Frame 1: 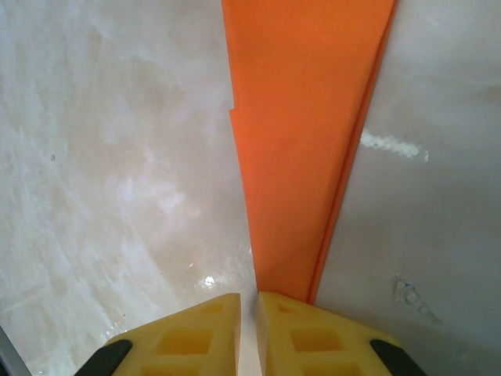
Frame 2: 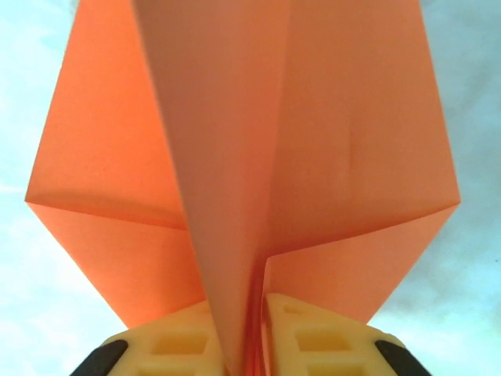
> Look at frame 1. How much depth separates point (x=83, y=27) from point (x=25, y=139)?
52 millimetres
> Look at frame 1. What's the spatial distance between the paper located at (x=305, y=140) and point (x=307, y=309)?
43 millimetres
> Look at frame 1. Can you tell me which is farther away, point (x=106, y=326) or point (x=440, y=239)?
point (x=106, y=326)
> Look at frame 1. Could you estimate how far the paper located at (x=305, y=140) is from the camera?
78 millimetres
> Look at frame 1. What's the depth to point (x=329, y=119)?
74 millimetres
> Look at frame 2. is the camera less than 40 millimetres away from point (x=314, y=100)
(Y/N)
N
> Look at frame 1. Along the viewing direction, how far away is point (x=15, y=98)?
187 millimetres
